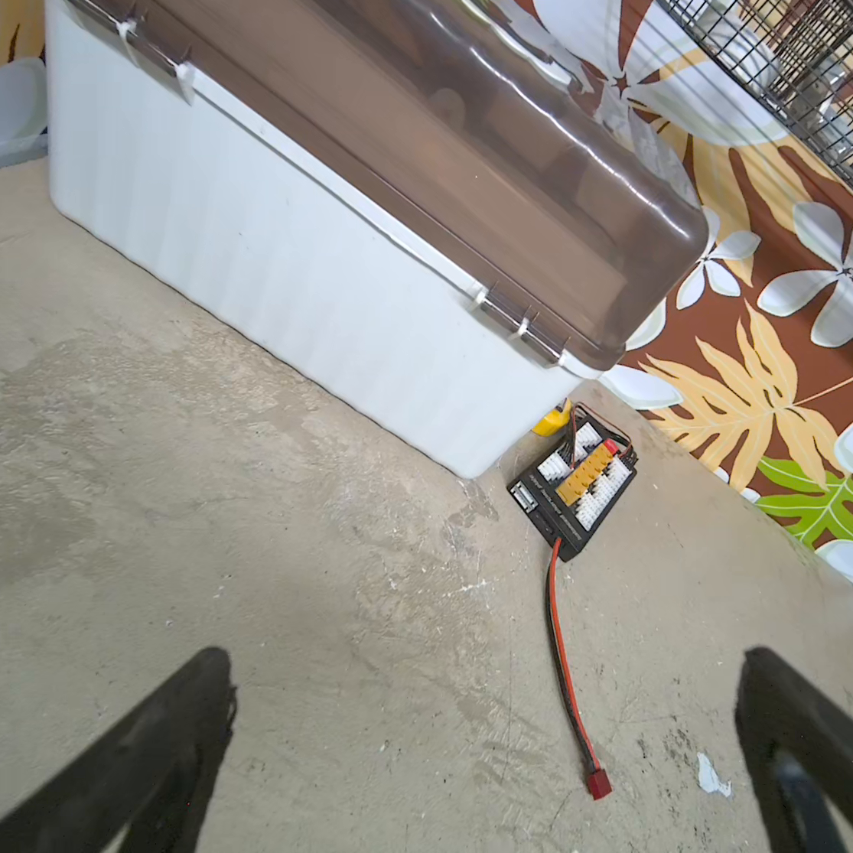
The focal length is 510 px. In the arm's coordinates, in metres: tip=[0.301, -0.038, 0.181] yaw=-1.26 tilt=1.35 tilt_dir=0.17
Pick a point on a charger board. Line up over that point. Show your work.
Charger board: pixel (574, 483)
Going straight down, the gripper lands at: (218, 851)
Gap right in the image ~ 0.181 m
Gap up in the image ~ 0.217 m
Image right, in the arm's axes = (cos(yaw), sin(yaw)) = (cos(-1.26), sin(-1.26)) = (0.306, -0.952)
Image up, in the arm's axes = (-sin(yaw), cos(yaw)) = (0.952, 0.306)
Move = gap right * image right + gap up * image up = 0.181 * (0.306, -0.952) + 0.217 * (0.952, 0.306) = (0.262, -0.106) m
Goal = tip + move = (0.301, -0.038) + (0.262, -0.106) = (0.563, -0.144) m
Length of the move = sqrt(0.262**2 + (-0.106)**2) = 0.283 m
Lined up before moving (within 0.02 m)? 0.283 >= 0.02, so no
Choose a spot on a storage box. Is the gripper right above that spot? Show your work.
Storage box: pixel (311, 276)
Going straight down, the gripper lands at: (218, 851)
Gap right in the image ~ -0.053 m (as if seen from straight overhead; perspective puts the point's pixel right of the landing spot)
Gap up in the image ~ 0.215 m
Image right, in the arm's axes = (cos(yaw), sin(yaw)) = (cos(-1.26), sin(-1.26)) = (0.306, -0.952)
Image up, in the arm's axes = (-sin(yaw), cos(yaw)) = (0.952, 0.306)
Move = gap right * image right + gap up * image up = -0.053 * (0.306, -0.952) + 0.215 * (0.952, 0.306) = (0.188, 0.116) m
Goal = tip + move = (0.301, -0.038) + (0.188, 0.116) = (0.489, 0.078) m
Length of the move = sqrt(0.188**2 + 0.116**2) = 0.221 m
Lined up (within 0.02 m)? 0.221 >= 0.02, so no
